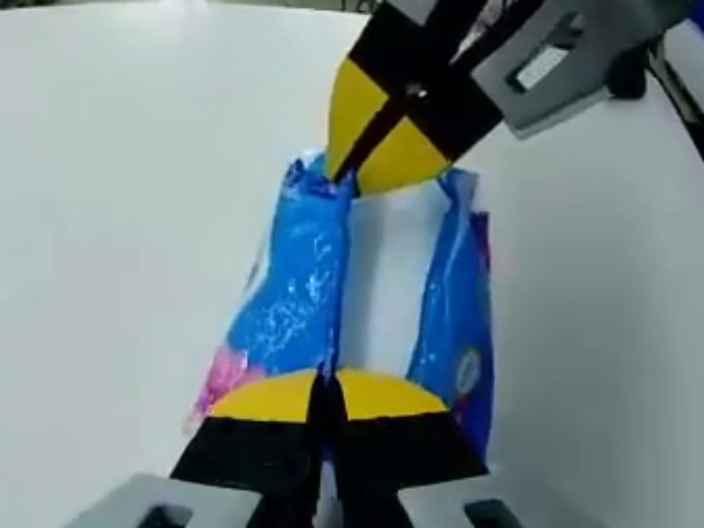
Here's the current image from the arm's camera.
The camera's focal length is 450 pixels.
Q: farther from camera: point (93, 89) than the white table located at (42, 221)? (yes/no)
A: yes
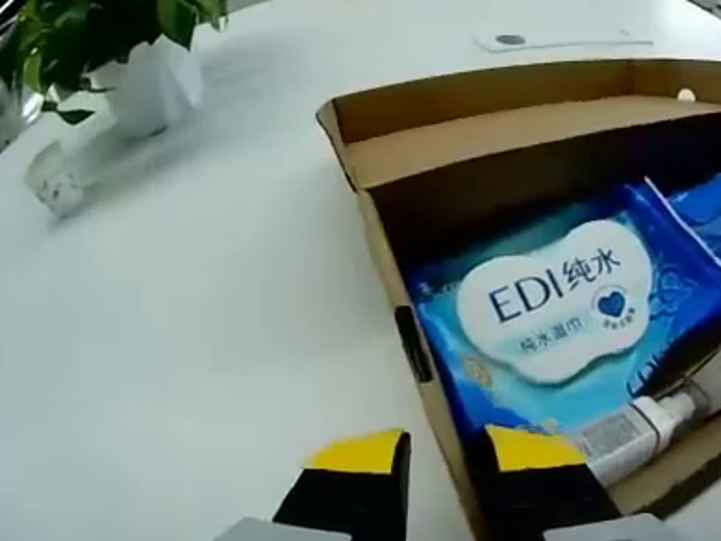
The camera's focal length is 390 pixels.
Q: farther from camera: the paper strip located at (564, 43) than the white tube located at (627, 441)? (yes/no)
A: yes
